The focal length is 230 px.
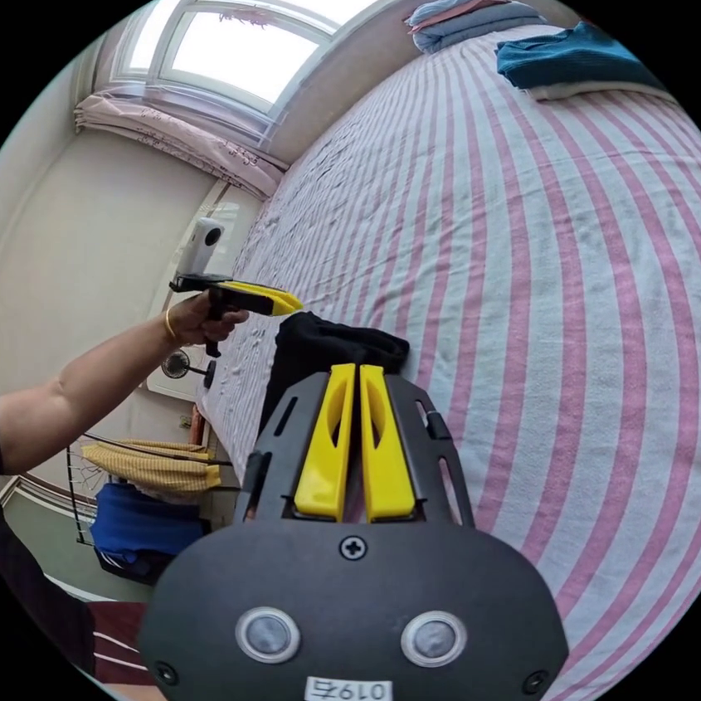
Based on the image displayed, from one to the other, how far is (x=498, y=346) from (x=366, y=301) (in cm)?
22.4

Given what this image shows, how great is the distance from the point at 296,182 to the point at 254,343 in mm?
1347

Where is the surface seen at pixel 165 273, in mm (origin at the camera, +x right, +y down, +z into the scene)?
(-1964, -862, 1950)

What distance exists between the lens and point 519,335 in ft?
0.552

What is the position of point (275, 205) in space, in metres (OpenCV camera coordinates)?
(-0.684, -1.336, 1.850)

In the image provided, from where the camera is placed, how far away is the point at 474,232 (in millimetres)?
235

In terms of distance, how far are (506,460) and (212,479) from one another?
1507 mm

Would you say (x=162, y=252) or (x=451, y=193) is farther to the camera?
(x=162, y=252)

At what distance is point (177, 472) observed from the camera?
38.50 inches

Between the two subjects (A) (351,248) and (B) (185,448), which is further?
(B) (185,448)

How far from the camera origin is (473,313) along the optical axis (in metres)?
0.212

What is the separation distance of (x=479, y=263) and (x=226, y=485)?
2.413m

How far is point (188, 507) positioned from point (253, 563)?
85.55 inches

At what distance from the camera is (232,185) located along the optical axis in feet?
7.480

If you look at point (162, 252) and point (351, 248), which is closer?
point (351, 248)

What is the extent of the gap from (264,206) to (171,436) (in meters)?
2.841

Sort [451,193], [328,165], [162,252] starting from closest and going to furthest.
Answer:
1. [451,193]
2. [328,165]
3. [162,252]

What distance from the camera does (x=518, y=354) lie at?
0.539 ft

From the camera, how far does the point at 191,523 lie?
1201 millimetres

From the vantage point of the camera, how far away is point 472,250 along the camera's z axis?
23.3cm

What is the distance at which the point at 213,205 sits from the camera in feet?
7.224

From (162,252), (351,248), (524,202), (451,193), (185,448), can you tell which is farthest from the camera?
(162,252)

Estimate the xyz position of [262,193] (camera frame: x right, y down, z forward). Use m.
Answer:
(-1.058, -1.919, 2.370)
